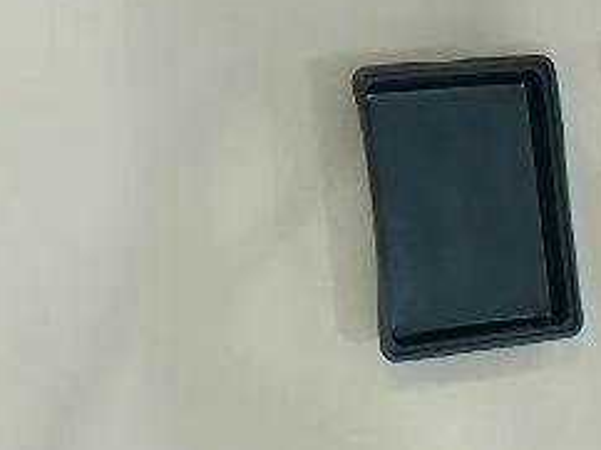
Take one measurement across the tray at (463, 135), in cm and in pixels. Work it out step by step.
Real size ≈ 18.7 cm
Opposite edges: (453, 64), (482, 345)
Size in pixels = √((482 - 453)² + (345 - 64)²) = 282 px
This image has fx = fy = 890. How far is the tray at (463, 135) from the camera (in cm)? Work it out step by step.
Depth = focal length × real size / size in pixels = 890 × 18.7 / 282 = 59.0 cm
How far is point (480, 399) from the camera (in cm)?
61.3
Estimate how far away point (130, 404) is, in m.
0.580
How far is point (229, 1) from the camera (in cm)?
57.5
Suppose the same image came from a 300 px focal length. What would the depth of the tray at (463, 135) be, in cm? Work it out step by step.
Depth = focal length × real size / size in pixels = 300 × 18.7 / 282 = 19.9 cm
